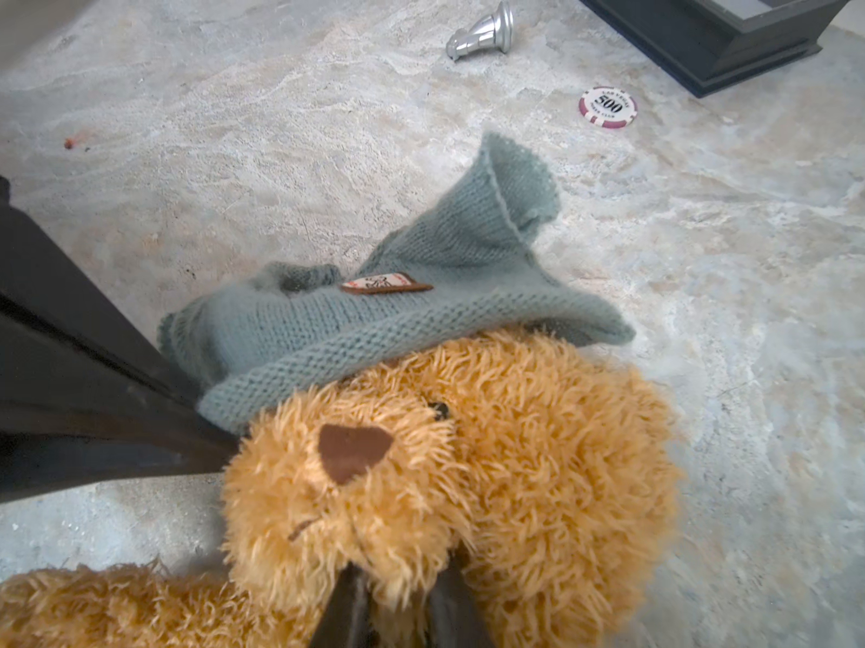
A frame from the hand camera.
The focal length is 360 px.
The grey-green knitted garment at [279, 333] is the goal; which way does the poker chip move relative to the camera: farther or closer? Closer
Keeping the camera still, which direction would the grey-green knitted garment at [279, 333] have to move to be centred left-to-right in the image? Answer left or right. Right
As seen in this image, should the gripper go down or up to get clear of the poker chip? Down
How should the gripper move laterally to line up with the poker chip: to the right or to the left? Right
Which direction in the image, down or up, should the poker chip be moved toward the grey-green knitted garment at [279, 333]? Down
